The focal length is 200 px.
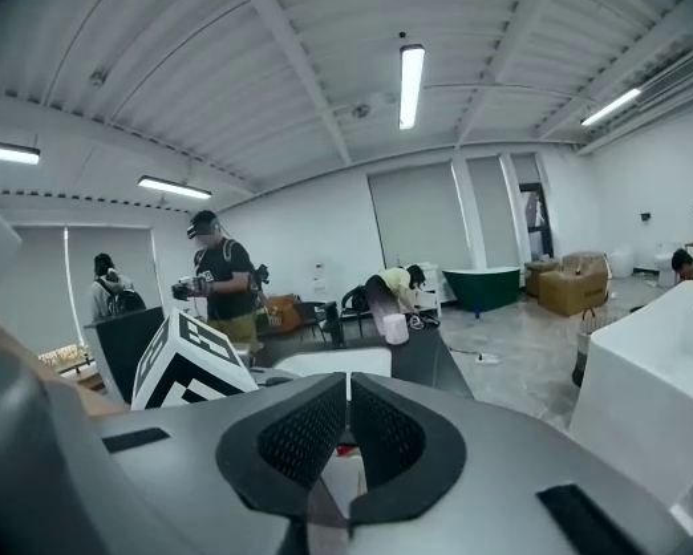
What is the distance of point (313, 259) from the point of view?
3581 millimetres

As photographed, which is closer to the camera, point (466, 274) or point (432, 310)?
point (466, 274)

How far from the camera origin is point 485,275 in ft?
7.910

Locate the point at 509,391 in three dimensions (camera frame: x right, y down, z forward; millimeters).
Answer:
(1138, 810, 1062)

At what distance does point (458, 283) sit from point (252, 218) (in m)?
3.866

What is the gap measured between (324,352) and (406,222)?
3.073 metres

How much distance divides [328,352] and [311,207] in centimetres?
318.6

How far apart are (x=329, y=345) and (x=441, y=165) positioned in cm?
370.1

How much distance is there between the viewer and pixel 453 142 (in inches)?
106.50

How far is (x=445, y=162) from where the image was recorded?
3088mm

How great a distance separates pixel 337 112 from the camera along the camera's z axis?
2021 mm

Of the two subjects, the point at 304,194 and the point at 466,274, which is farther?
the point at 304,194

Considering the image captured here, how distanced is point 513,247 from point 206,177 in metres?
5.201

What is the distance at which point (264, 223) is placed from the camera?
3688 millimetres

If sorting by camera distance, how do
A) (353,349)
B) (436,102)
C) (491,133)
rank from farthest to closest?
1. (491,133)
2. (436,102)
3. (353,349)

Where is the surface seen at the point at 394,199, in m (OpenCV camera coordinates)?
(0.851, -1.375, 3.339)

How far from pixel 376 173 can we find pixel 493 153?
2.243 metres

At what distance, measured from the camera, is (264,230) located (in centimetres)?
369.9

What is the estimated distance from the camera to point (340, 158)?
311.8 cm

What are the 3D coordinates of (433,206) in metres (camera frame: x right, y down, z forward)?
(1.525, -1.251, 3.229)

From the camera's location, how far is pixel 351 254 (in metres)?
3.456

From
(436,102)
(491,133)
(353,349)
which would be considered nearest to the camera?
(353,349)

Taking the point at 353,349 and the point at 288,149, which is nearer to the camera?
the point at 353,349
